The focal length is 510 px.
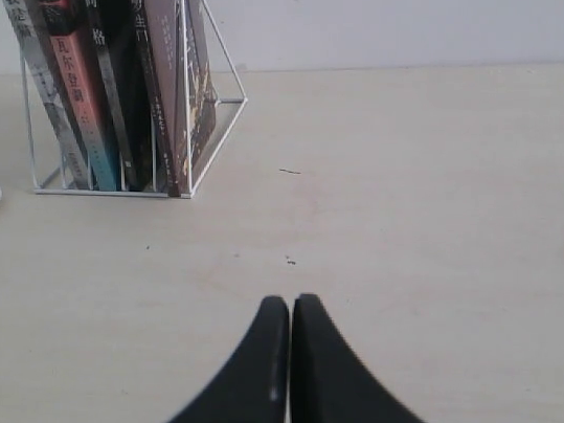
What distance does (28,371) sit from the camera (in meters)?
0.339

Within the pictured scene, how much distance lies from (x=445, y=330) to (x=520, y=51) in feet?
1.395

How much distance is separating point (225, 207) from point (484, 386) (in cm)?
25.1

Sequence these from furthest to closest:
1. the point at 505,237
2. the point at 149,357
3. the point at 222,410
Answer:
the point at 505,237
the point at 149,357
the point at 222,410

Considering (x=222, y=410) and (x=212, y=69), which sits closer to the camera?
(x=222, y=410)

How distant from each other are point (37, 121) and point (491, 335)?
561 millimetres

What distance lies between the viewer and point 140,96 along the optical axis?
44.3cm

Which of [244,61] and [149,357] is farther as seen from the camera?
[244,61]

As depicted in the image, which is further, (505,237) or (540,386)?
(505,237)

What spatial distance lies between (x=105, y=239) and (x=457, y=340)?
0.941 ft

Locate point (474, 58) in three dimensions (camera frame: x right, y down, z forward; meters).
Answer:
(0.234, -0.186, 0.620)

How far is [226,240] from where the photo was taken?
1.372 ft

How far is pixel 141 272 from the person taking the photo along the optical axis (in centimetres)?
39.9

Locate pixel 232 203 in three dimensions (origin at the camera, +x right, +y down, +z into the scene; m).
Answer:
(-0.043, -0.007, 0.457)

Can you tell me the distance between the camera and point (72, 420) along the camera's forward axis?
1.010ft

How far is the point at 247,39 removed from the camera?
660 millimetres

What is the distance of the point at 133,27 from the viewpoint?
380mm

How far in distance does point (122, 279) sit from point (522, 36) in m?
0.514

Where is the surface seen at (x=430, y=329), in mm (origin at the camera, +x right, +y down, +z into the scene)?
(94, 74, 327)

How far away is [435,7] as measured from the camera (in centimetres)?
59.2

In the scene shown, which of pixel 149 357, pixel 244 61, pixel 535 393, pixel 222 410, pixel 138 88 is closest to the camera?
pixel 222 410

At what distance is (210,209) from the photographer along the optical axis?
45.3cm

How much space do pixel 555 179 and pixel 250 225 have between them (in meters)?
0.259
